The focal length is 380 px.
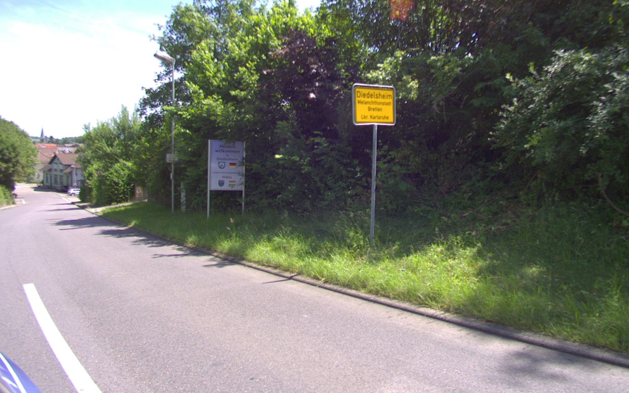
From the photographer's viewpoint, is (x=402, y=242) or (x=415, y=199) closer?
(x=402, y=242)

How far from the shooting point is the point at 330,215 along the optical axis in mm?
8719

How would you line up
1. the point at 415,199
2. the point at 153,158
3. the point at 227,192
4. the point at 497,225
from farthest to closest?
the point at 153,158 > the point at 227,192 > the point at 415,199 > the point at 497,225

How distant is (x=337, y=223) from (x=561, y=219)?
4.16 m

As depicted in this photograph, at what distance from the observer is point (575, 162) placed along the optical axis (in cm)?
626

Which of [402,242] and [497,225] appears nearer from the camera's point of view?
[497,225]

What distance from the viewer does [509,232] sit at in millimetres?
6158

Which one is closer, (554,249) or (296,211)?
(554,249)

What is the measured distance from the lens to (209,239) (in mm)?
9190

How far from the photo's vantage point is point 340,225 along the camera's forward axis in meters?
8.23

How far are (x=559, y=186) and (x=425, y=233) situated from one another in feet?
7.68

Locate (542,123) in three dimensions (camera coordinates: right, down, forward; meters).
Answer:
(3.62, -1.13, 6.00)

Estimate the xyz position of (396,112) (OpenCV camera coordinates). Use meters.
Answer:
(1.50, -1.49, 6.89)

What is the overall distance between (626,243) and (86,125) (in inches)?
1421

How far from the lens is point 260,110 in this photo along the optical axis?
1101cm

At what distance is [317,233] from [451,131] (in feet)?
14.2

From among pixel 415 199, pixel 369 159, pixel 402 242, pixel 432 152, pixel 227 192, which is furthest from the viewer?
pixel 227 192

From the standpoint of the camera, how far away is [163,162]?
16353mm

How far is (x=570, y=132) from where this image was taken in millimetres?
5629

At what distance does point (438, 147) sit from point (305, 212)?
12.0ft

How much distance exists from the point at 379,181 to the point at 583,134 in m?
4.13

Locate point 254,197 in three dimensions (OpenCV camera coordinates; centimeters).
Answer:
(-197, 2, 1248)

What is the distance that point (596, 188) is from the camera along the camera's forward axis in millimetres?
6057
